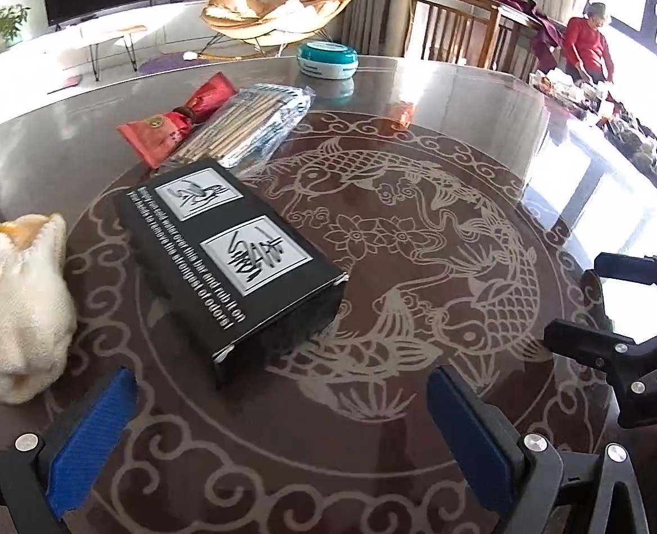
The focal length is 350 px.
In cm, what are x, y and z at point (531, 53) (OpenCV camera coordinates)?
(200.9, -197.3, 240.9)

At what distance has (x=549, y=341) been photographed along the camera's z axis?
0.504 ft

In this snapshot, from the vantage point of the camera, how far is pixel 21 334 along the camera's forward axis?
0.083 meters

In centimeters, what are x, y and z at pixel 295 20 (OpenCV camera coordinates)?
(-11.1, -117.5, 134.9)

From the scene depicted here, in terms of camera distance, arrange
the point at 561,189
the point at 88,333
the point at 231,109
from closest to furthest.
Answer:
the point at 88,333 → the point at 231,109 → the point at 561,189

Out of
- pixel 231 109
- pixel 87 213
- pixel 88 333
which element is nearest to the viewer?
pixel 88 333

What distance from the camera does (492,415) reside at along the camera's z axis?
8.0 cm

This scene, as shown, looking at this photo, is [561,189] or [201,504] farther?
[561,189]

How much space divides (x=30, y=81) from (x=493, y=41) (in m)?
3.035

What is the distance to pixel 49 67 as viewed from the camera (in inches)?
59.90

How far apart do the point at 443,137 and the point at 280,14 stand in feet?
4.811

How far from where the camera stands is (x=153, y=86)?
31.5 cm

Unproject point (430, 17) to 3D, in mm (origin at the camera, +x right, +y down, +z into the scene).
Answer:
(739, -1617, 1782)

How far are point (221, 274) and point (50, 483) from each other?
88 millimetres

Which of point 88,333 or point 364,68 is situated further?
point 364,68

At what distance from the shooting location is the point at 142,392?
11.6cm

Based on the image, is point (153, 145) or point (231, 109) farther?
point (231, 109)

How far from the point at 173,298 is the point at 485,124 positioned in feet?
1.251

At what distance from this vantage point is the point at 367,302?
0.532 feet

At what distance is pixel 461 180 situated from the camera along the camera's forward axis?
25.2 cm

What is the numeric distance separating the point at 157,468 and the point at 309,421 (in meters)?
0.060

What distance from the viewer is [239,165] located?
0.702 feet

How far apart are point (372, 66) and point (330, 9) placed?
5.245 feet
